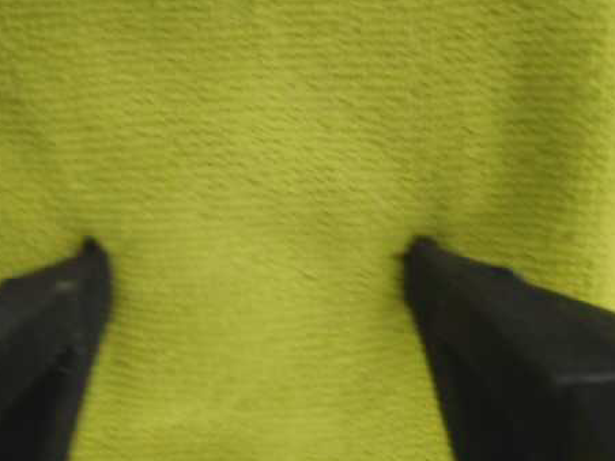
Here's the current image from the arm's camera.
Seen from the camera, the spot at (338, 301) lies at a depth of 0.15 m.
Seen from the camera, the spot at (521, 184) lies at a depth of 0.15 m.
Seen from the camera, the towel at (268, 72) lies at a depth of 0.14 m.
